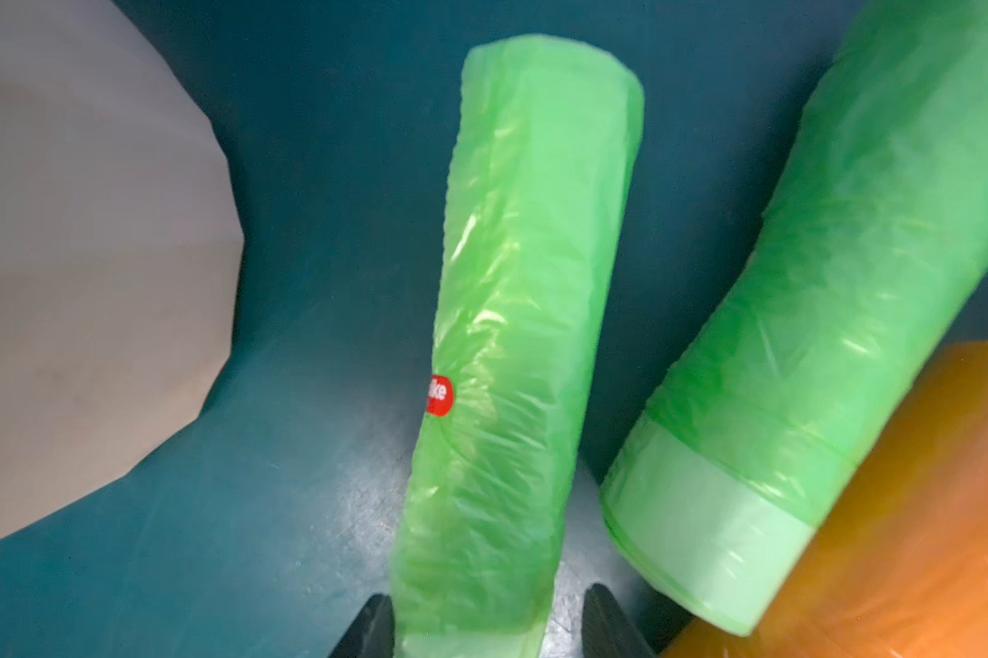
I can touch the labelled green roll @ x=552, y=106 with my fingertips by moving 1.5 cm to the right, 9.3 cm up and 3.7 cm forward.
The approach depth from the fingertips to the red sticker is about 2.0 cm.
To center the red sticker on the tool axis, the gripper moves 0.9 cm to the left and 3.9 cm up.
